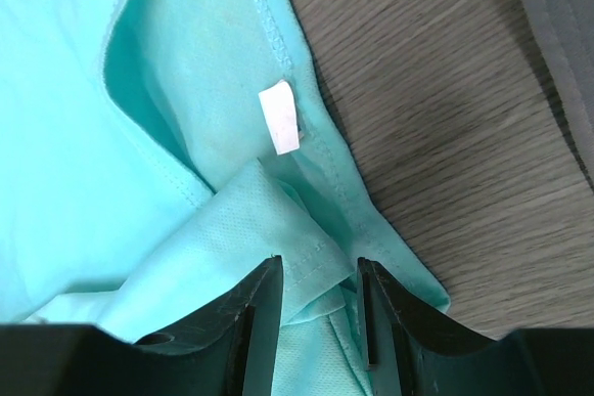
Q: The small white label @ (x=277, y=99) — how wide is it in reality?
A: The real-world width of the small white label @ (x=277, y=99) is close to 1.3 centimetres.
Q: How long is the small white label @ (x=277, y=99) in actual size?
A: In real life, the small white label @ (x=277, y=99) is about 2.5 centimetres long.
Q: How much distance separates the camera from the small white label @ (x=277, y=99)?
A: The scene depth at the small white label @ (x=277, y=99) is 15.1 centimetres.
